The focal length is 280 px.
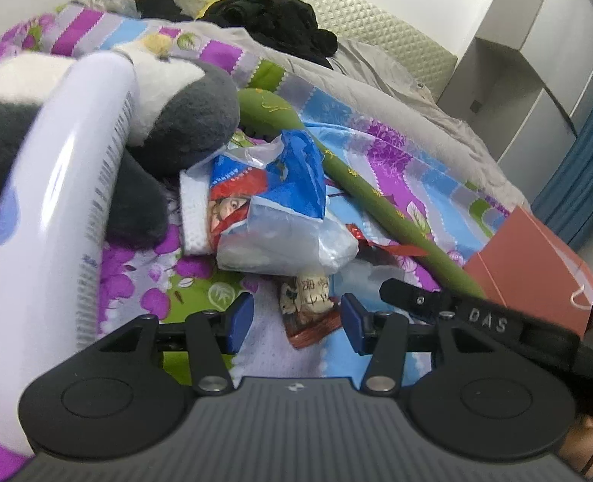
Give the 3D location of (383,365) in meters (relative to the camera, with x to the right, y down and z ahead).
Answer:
(0.023, 0.033, 0.068)

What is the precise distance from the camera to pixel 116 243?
168mm

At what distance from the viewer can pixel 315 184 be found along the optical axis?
0.169 meters

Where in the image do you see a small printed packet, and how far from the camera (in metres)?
[309,303], 0.175 metres

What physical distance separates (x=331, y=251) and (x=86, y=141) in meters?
0.146

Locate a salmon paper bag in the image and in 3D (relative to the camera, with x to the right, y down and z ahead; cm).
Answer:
[537,264], at (26.6, 2.9, 22.8)

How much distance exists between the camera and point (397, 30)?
52.36 inches

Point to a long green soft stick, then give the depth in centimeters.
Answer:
(378, 196), 31.1 centimeters

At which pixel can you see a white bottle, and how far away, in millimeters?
(66, 222), 86 millimeters

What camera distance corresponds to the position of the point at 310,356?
0.543 ft

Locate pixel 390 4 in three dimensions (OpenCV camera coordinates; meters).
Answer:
(0.596, -1.488, 1.248)

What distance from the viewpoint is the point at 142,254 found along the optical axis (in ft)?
0.567

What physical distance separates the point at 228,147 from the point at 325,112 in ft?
0.763

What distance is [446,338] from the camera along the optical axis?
7.8 centimetres

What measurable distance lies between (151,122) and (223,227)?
92 millimetres

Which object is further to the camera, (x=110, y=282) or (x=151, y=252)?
(x=151, y=252)

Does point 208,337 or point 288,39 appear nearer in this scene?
point 208,337

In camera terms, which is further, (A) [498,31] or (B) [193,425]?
(A) [498,31]

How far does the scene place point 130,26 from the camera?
34.0cm

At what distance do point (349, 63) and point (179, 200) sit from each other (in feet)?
2.741

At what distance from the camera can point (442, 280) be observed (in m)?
0.276

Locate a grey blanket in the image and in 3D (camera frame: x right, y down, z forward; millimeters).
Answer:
[393, 85], at (321, -508, 796)

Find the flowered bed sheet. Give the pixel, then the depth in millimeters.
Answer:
(378,146), 433 millimeters
